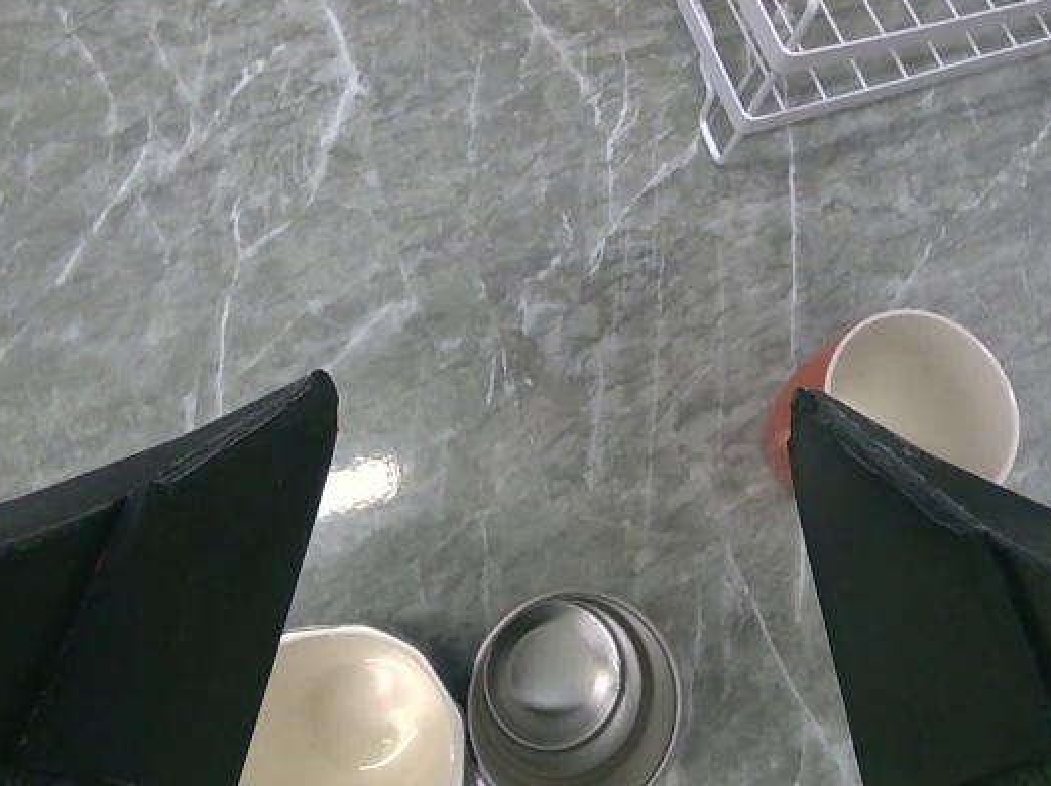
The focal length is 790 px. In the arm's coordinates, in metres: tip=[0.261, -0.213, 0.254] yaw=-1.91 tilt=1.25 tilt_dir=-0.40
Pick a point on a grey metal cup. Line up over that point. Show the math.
Grey metal cup: at (573, 694)
Spot straight below the gripper: (490, 522)
Error right in the picture ≈ 0.041 m
Error up in the picture ≈ -0.074 m
Picture right, in the arm's axes = (cos(yaw), sin(yaw)) = (cos(-1.91), sin(-1.91)) = (-0.333, -0.943)
Picture up, in the arm's axes = (-sin(yaw), cos(yaw)) = (0.943, -0.333)
Move = error right × picture right + error up × picture up = 0.041 × (-0.333, -0.943) + (-0.074) × (0.943, -0.333) = (-0.083, -0.014) m
New position = tip + move = (0.261, -0.213) + (-0.083, -0.014) = (0.178, -0.227) m
Length of the move = √((-0.083)² + (-0.014)²) = 0.084 m
Lined up to begin with (within 0.02 m)? 0.084 ≥ 0.02, so no
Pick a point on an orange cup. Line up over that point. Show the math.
Orange cup: at (918, 406)
Spot straight below the gripper: (490, 522)
Error right in the picture ≈ 0.178 m
Error up in the picture ≈ 0.047 m
Picture right, in the arm's axes = (cos(yaw), sin(yaw)) = (cos(-1.91), sin(-1.91)) = (-0.333, -0.943)
Picture up, in the arm's axes = (-sin(yaw), cos(yaw)) = (0.943, -0.333)
Move = error right × picture right + error up × picture up = 0.178 × (-0.333, -0.943) + 0.047 × (0.943, -0.333) = (-0.015, -0.184) m
New position = tip + move = (0.261, -0.213) + (-0.015, -0.184) = (0.246, -0.397) m
Length of the move = √((-0.015)² + (-0.184)²) = 0.185 m
Lined up to begin with (within 0.02 m)? 0.185 ≥ 0.02, so no
